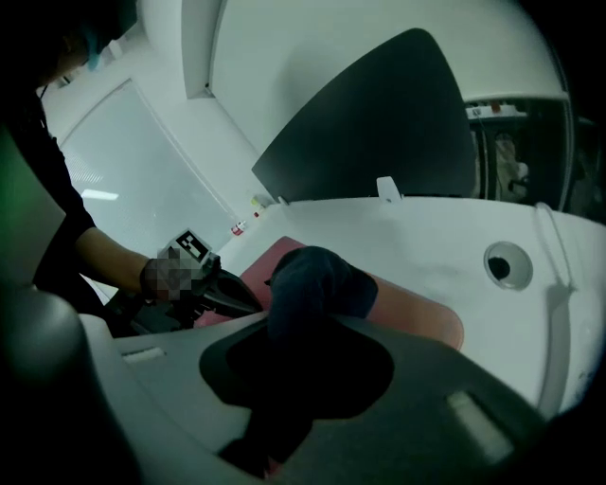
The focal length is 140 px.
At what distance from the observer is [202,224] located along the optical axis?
84.1 centimetres

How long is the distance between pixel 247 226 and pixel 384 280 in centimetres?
84.0

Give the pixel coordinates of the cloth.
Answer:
(317, 283)

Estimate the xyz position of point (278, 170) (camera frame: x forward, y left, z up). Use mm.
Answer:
(506, 82, 262)

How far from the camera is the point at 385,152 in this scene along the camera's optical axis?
20.0cm

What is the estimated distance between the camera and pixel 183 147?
67.3 centimetres

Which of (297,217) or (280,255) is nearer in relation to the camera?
(280,255)

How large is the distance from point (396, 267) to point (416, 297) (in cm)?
4.9

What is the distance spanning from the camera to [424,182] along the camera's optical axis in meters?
0.19

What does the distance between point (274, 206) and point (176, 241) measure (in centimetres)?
70.3

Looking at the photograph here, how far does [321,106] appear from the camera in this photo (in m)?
0.21

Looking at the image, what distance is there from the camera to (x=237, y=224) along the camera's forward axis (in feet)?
2.84

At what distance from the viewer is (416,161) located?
0.569 feet

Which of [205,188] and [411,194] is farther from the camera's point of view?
[205,188]

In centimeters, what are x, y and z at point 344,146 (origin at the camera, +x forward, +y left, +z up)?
(25.0, -8.7, 18.6)

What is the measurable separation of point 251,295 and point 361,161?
336 millimetres

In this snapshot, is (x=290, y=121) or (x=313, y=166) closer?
(x=290, y=121)

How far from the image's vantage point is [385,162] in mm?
215
